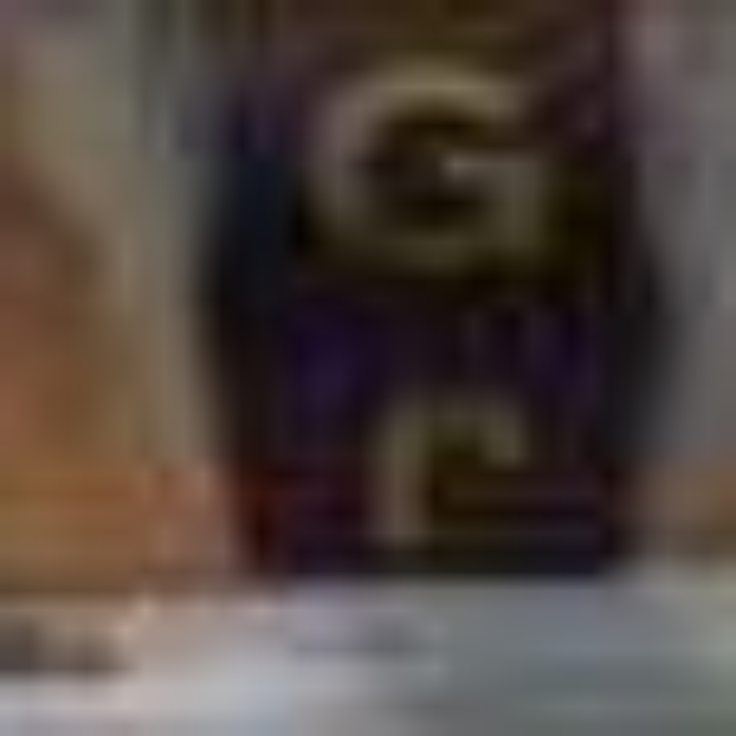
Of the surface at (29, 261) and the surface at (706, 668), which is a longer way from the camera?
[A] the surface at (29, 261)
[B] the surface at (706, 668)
A
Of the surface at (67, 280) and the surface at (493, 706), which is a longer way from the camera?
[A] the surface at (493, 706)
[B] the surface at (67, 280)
B
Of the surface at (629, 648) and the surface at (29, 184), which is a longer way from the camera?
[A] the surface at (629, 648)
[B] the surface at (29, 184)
B
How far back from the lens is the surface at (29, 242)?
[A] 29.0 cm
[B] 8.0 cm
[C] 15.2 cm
A
